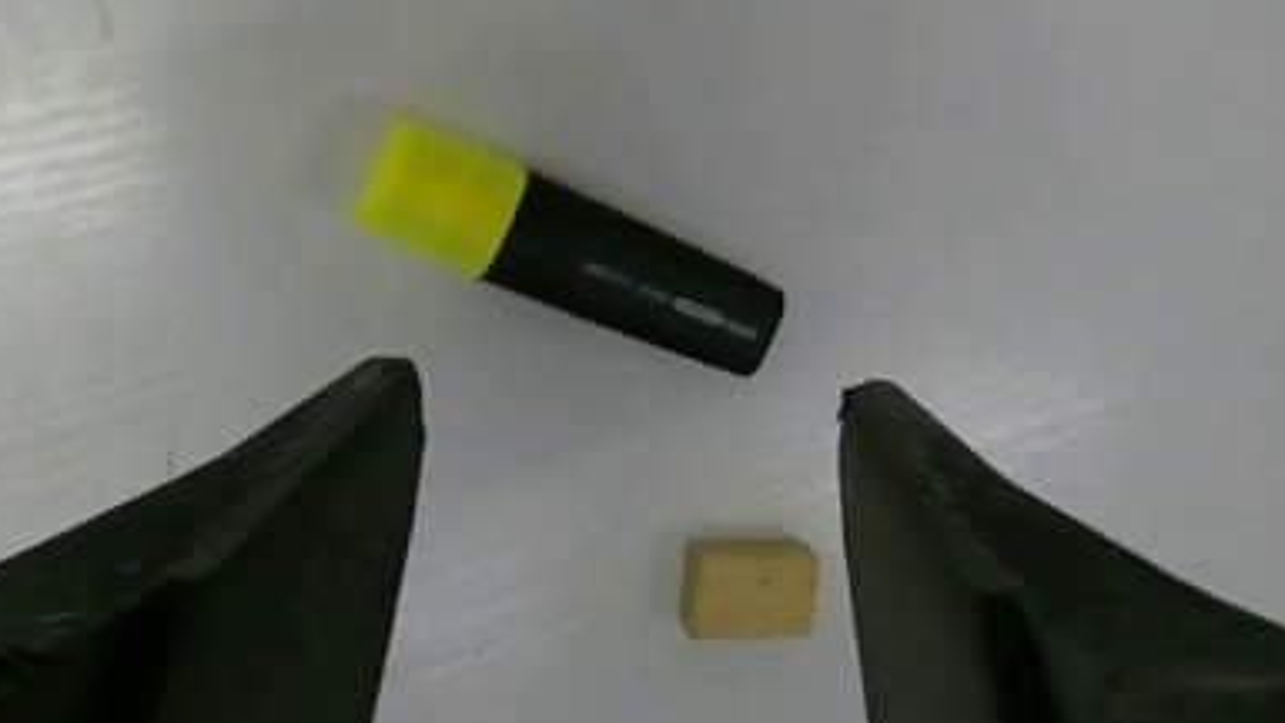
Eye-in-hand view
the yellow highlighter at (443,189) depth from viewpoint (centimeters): 28.7
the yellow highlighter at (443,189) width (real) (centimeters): 2.6
